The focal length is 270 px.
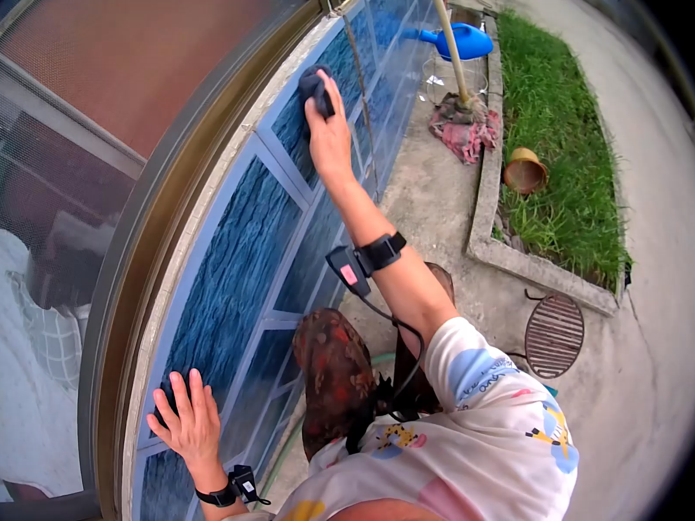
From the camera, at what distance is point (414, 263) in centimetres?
32.7

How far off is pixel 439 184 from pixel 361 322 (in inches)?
23.03

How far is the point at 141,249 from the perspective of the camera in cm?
19.4

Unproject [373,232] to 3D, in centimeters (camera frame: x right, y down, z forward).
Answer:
(3.2, -3.4, 32.5)

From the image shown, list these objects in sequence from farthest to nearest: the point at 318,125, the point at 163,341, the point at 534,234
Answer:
the point at 534,234, the point at 318,125, the point at 163,341

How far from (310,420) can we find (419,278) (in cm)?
35.0

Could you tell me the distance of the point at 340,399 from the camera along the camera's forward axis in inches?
17.93

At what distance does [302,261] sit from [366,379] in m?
0.267

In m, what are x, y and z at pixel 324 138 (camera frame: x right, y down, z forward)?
(-0.024, -0.141, 0.286)

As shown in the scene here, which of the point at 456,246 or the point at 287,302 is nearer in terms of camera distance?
the point at 287,302

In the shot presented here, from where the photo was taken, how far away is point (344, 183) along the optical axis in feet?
1.008

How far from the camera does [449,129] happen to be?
36.25 inches

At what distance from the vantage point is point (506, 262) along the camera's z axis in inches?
31.00

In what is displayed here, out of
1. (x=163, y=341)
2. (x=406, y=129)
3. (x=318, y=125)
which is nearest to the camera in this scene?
(x=163, y=341)

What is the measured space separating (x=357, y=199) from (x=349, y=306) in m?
0.641

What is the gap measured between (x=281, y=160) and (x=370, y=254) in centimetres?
16.1

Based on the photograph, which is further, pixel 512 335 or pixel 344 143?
pixel 512 335

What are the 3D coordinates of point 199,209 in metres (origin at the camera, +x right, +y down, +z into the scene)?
(-0.141, -0.051, 0.226)

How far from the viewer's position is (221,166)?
23.3cm

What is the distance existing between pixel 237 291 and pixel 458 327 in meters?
0.267

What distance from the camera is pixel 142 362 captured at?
0.195m

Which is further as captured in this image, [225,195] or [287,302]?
[287,302]

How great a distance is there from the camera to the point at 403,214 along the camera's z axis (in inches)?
37.65
